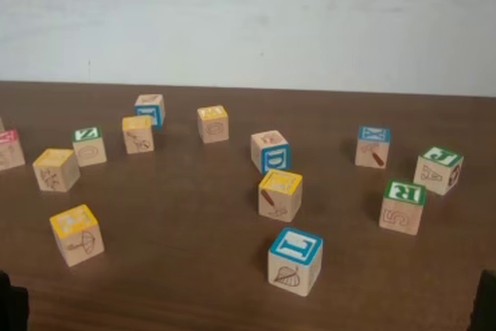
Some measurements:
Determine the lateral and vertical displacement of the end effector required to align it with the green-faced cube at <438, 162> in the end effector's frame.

197 millimeters right / 119 millimeters down

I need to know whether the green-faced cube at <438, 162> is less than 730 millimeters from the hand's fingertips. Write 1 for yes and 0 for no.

1

